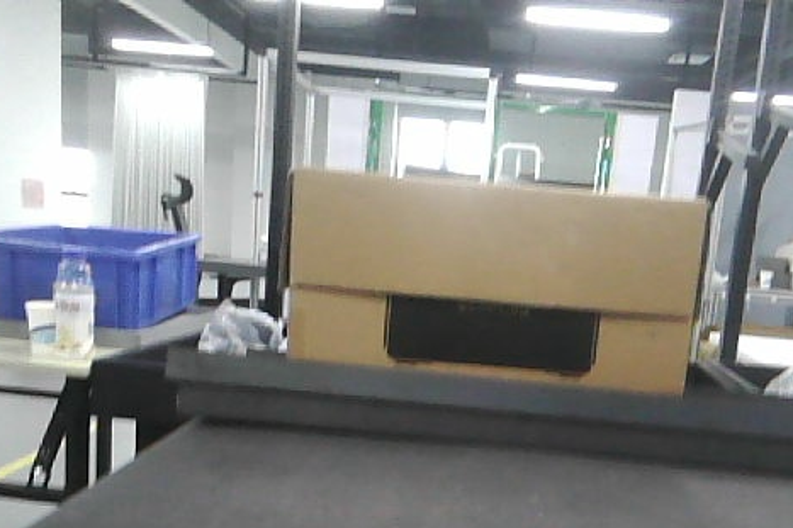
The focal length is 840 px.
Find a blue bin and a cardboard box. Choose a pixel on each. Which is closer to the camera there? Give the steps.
Blue bin: at (145, 270), depth ≈ 156.9 cm
Cardboard box: at (445, 275), depth ≈ 93.0 cm
Compare the depths: 93.0 < 156.9
Closer to the camera: cardboard box
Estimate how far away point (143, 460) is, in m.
0.821
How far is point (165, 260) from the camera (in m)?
1.686
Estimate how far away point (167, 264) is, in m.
1.702
